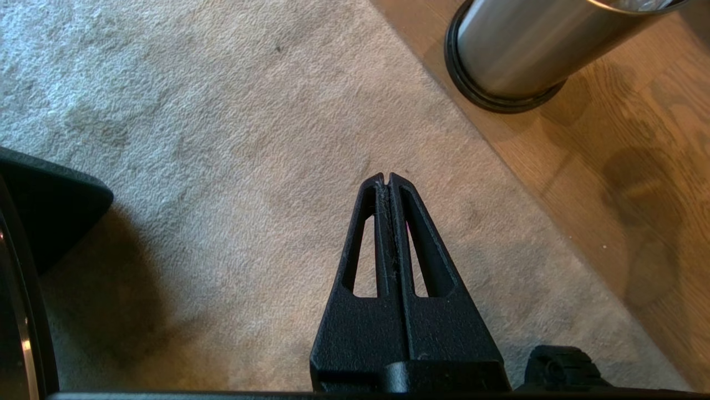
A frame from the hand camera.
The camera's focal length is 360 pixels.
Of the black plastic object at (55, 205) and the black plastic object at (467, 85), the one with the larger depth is the black plastic object at (467, 85).
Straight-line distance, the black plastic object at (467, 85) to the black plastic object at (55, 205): 0.663 m.
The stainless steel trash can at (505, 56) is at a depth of 0.522 m.
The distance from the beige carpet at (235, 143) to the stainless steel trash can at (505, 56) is 0.459 m.
